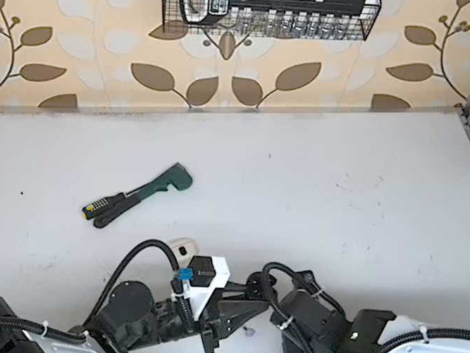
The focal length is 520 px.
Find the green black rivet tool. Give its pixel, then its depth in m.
(177, 178), 1.086 m
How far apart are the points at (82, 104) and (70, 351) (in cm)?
77.1
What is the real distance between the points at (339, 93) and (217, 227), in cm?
45.8
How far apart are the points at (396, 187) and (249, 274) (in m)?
0.507
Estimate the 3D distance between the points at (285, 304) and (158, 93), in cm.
65.9
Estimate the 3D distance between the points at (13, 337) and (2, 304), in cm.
3.4
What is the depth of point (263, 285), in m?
0.695
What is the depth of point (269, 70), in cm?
117.8
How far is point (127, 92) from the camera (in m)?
1.221
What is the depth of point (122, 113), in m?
1.225
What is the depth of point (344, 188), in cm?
108.8
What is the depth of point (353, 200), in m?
1.063
